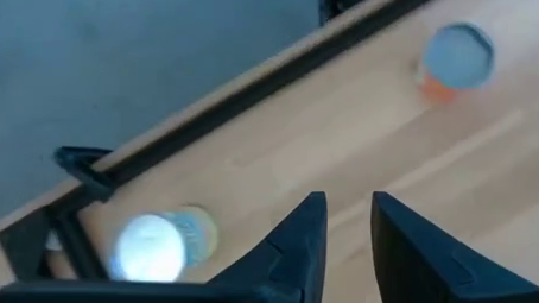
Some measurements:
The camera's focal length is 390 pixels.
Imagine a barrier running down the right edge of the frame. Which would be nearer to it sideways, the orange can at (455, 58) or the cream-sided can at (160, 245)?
the orange can

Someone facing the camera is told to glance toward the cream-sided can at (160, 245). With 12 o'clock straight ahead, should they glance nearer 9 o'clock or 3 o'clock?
3 o'clock

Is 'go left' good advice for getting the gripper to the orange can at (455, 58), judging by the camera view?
no

